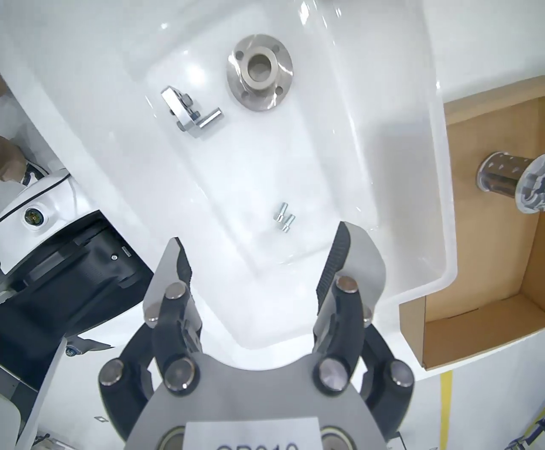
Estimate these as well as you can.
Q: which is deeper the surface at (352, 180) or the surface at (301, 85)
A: surface at (352, 180)
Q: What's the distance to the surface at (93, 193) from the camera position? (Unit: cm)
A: 23.3
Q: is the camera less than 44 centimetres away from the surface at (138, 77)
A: yes
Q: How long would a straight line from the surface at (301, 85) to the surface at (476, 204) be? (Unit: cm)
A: 25.9
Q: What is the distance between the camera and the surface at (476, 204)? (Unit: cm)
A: 23.7
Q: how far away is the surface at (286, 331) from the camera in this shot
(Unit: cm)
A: 20.7
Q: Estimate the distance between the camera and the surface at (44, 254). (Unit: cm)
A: 55.8
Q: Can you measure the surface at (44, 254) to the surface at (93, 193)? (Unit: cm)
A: 56.2
